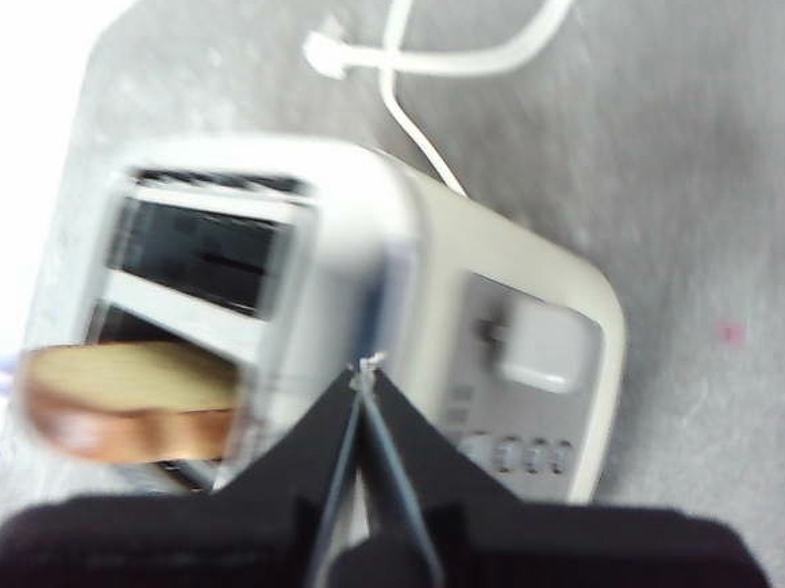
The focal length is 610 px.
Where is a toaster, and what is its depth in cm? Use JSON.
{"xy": [300, 257], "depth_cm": 19.9}
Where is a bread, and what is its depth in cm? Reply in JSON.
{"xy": [114, 402], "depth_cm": 21.0}
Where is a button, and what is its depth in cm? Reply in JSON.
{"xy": [507, 453], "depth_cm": 21.6}
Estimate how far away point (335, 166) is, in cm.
19.7
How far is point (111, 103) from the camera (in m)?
0.873
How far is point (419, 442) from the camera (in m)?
0.096
